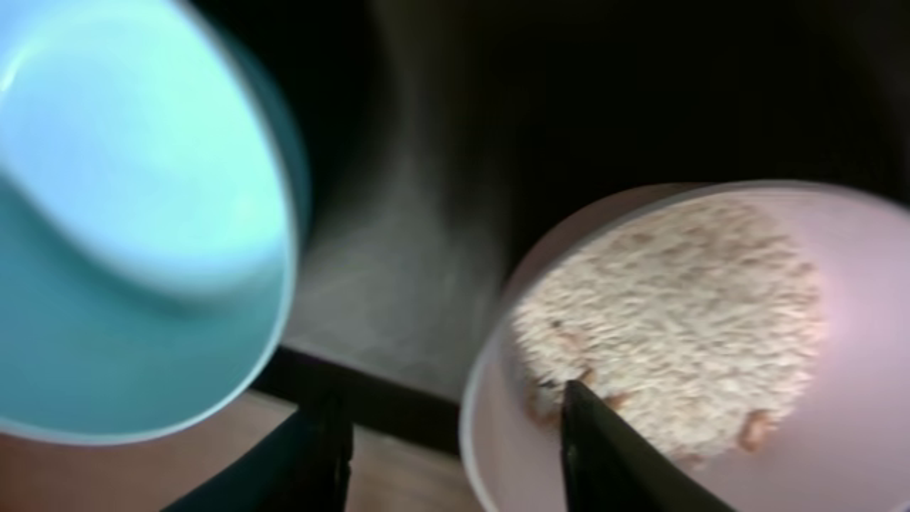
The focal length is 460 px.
Sideways and up-down adjustment to point the claw at the light-blue bowl at <157, 204>? Roughly is fine. -> 92 mm left and 26 mm up, roughly.
Along the gripper's forward direction, how far do the fingertips have left to the light-blue bowl at <157, 204>? Roughly is fine. -> Approximately 63 mm.
